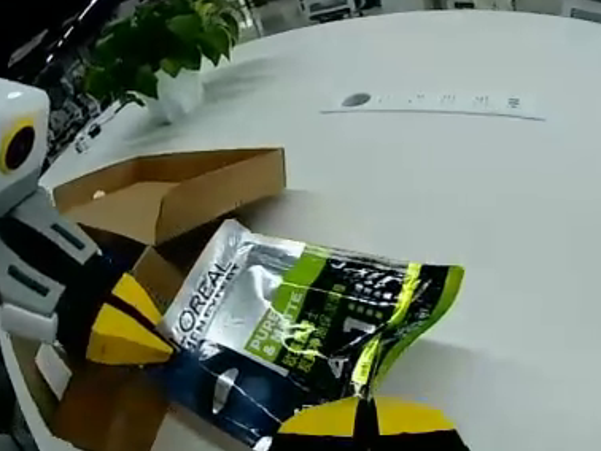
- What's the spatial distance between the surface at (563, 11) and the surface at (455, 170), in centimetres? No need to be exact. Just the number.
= 223
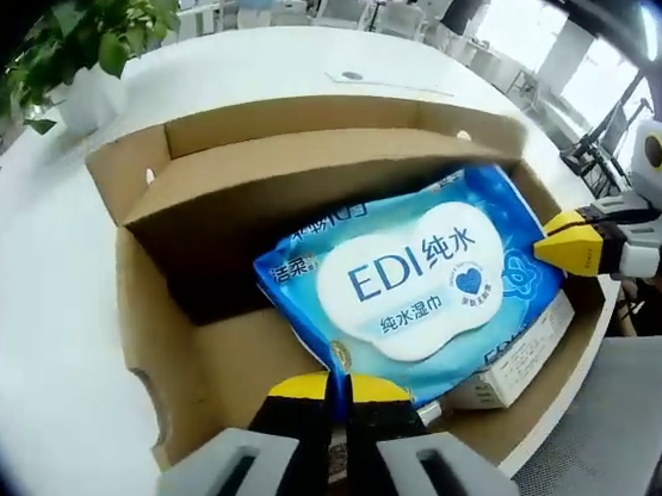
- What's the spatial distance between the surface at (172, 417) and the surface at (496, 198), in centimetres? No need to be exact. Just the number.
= 21
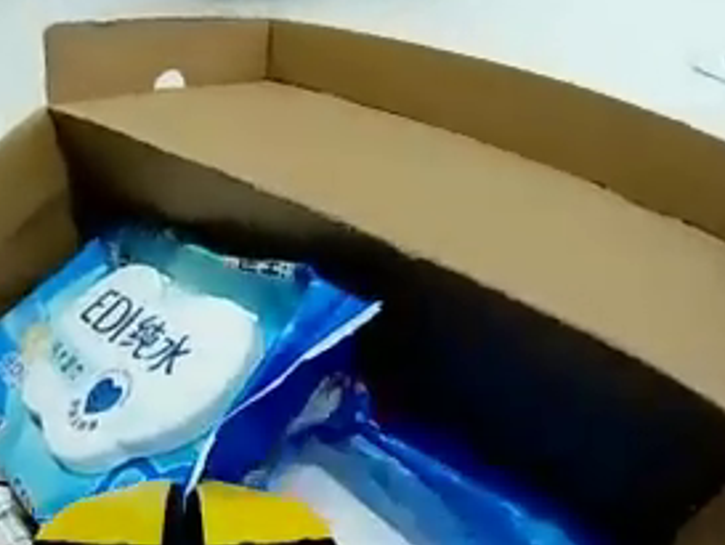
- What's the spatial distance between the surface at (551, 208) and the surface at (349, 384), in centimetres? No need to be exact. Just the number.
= 9
